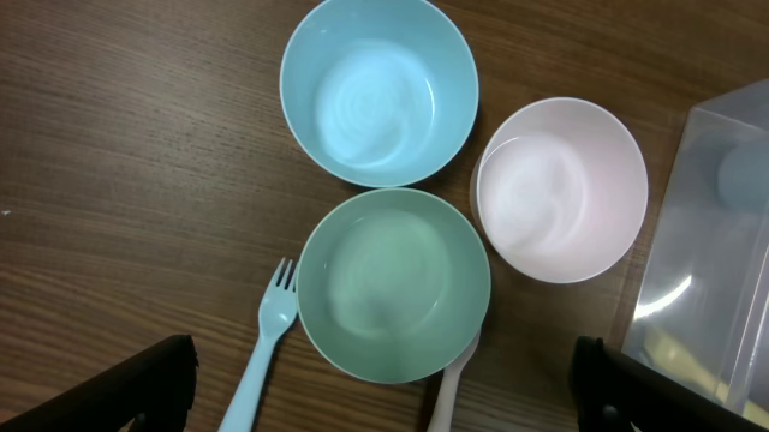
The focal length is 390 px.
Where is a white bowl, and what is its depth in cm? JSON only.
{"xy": [559, 186], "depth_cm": 29.5}
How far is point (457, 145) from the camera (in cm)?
24.0
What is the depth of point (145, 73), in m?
0.257
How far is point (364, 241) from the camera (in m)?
0.277
